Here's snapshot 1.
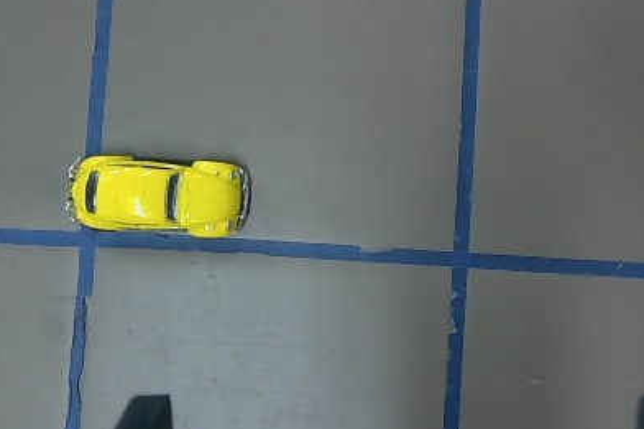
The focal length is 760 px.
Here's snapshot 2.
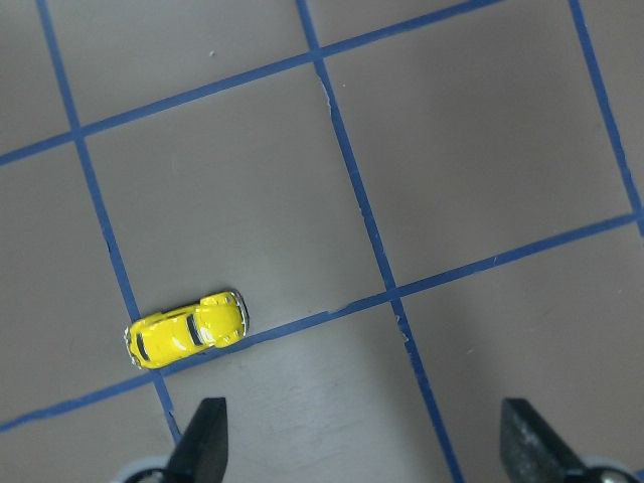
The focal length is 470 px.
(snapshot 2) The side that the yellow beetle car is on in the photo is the left.
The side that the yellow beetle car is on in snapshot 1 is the left.
